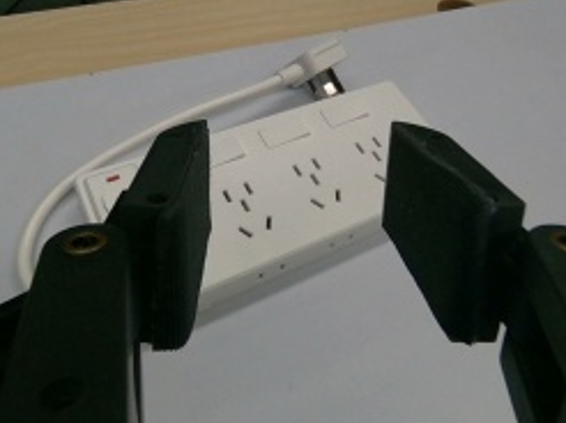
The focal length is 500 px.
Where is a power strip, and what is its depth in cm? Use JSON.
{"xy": [295, 162], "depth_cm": 28.6}
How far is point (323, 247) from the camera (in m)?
0.267
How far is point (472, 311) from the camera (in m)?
0.082
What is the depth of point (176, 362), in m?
0.237
